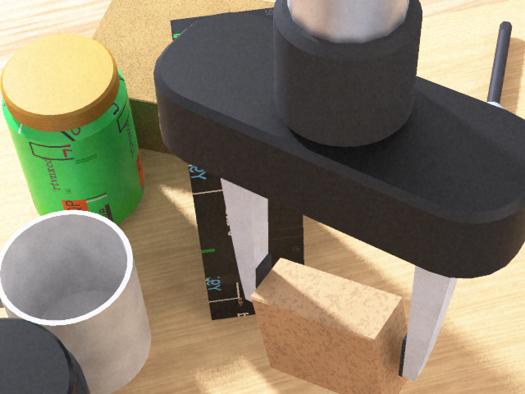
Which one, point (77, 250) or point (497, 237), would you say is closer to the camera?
point (497, 237)

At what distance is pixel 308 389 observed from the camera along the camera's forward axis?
0.685 metres

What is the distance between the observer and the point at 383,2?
35.8 centimetres

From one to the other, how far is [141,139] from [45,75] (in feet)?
0.400

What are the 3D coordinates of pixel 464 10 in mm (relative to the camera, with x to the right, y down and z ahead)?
(156, -144, 876)

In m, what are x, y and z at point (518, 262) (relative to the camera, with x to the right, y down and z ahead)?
(0.166, 0.042, 0.734)

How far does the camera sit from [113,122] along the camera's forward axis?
693mm

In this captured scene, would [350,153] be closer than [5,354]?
Yes

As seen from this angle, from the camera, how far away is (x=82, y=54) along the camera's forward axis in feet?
2.289

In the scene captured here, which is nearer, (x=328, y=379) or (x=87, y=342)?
(x=328, y=379)

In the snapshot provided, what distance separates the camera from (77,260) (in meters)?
0.702

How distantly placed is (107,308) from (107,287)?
0.101m

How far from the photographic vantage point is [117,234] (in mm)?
656

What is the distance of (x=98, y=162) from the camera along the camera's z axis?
2.314 feet

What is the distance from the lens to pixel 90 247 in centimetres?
69.0

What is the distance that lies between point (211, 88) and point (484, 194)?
10.9cm

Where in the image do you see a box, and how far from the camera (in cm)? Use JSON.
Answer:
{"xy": [330, 330], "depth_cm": 49.4}

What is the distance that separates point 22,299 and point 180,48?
300mm
